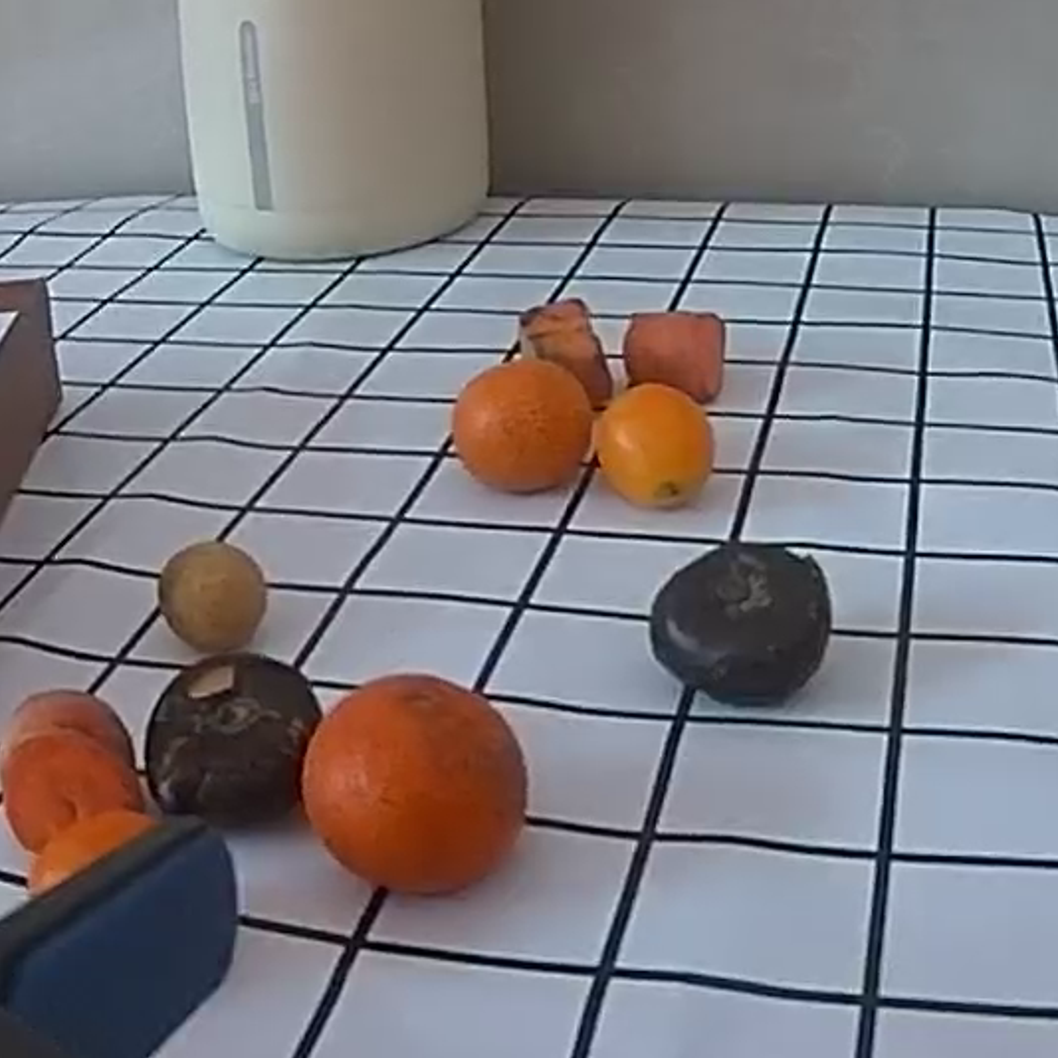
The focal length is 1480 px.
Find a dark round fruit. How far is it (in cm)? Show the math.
Pixel: (740, 621)
Endpoints: (648, 624), (831, 624)
Apparent span = 831 - 648 = 183 px
Real span: about 4.1 cm
Depth = focal length * real span / apparent span = 1480 * 4.1 / 183 = 33.2 cm
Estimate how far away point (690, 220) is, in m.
0.655
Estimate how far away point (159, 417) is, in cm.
47.7
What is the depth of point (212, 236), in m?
0.649
